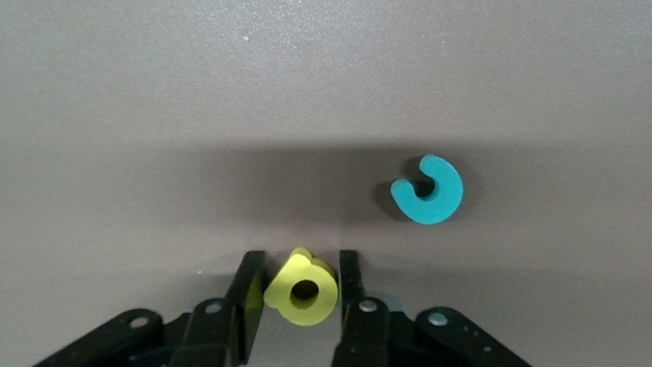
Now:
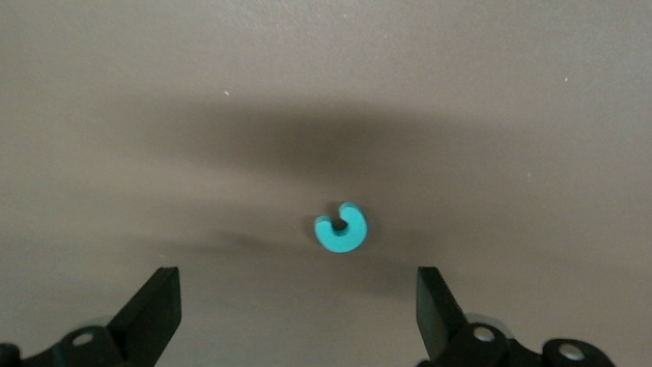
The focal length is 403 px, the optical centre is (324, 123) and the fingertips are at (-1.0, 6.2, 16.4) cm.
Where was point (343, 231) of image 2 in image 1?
[431, 194]
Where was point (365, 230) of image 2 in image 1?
[461, 185]
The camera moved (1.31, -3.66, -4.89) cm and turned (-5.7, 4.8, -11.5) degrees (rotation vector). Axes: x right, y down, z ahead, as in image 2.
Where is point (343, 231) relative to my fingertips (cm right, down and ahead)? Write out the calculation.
In image 1: (431, 194)
Lens distortion: small
Without the rotation = (431, 194) rotated by (5.7, -4.8, 11.5) degrees = (383, 169)
Parallax in y = 169 - 231 = -62 px
Pixels from centre = 169 - 123 = 46 px
Depth = (focal length × move down - pixels from centre × move ahead) / parallax = (403 × (-3.66) - 46 × (-4.89)) / (-62) = (-1474.98 - (-224.94)) / (-62) = -1250.04 / (-62) = 20.2 cm
Right of the camera = (x - centre x) × depth / focal length = (343 - 324) × 20.2 / 403 = 1.0 cm
Down from the camera = (y - centre y) × depth / focal length = (231 - 123) × 20.2 / 403 = 5.4 cm
From the fingertips = (right, down, depth) - fingertips = (1.0, 5.4, 20.2) - (-1.0, 6.2, 16.4) = (2.0, -0.8, 3.8) cm
Would closing now pinch that exact spot? no
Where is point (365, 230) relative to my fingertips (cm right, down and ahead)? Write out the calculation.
In image 1: (461, 185)
Lens distortion: small
Without the rotation = (461, 185) rotated by (5.7, -4.8, 11.5) degrees = (412, 165)
Parallax in y = 165 - 230 = -65 px
Pixels from centre = 165 - 123 = 42 px
Depth = (focal length × move down - pixels from centre × move ahead) / parallax = (403 × (-3.66) - 42 × (-4.89)) / (-65) = (-1474.98 - (-205.38)) / (-65) = -1269.6 / (-65) = 19.5 cm
Right of the camera = (x - centre x) × depth / focal length = (365 - 324) × 19.5 / 403 = 2.0 cm
Down from the camera = (y - centre y) × depth / focal length = (230 - 123) × 19.5 / 403 = 5.2 cm
From the fingertips = (right, down, depth) - fingertips = (2.0, 5.2, 19.5) - (-1.0, 6.2, 16.4) = (3.0, -1.0, 3.1) cm
Would closing now pinch that exact spot? no
